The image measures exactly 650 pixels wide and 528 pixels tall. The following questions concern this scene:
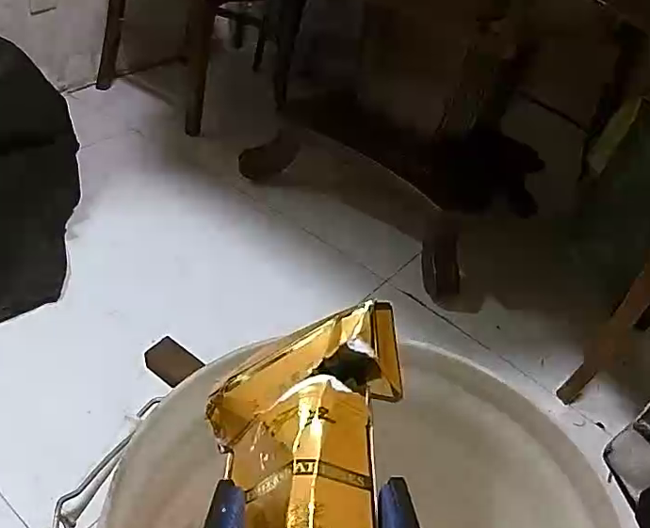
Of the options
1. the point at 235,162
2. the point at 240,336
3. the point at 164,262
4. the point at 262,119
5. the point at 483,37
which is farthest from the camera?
the point at 262,119

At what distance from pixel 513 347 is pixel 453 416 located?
78.9cm

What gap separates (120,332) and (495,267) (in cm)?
78.0

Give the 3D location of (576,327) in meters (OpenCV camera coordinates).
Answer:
(0.529, 0.119, 1.133)

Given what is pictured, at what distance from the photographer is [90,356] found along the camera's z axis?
839 mm

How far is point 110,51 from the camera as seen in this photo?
4.970 ft

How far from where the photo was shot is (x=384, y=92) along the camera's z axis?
1189 mm

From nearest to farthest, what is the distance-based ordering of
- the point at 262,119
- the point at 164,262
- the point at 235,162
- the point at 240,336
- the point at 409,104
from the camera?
the point at 240,336, the point at 164,262, the point at 409,104, the point at 235,162, the point at 262,119

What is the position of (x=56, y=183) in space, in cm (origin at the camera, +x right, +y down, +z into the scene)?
(-54.8, -18.1, 109.9)

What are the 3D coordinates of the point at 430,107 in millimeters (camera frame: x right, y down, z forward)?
(209, -318, 1127)

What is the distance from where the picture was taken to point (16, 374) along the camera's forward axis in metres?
0.78

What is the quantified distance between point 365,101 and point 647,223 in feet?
2.29

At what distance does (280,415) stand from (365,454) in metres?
0.02

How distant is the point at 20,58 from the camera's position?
1044 millimetres

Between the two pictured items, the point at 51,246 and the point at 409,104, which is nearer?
the point at 51,246

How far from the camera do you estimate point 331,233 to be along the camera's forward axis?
46.83 inches

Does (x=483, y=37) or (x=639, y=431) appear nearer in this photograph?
(x=639, y=431)

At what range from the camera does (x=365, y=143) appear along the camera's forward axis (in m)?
1.14

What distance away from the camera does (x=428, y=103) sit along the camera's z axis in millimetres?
1127

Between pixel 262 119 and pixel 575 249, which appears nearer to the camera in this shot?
pixel 575 249

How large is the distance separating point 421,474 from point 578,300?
1.01m

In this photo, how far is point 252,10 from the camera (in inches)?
67.58

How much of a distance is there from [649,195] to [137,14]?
1.45 m
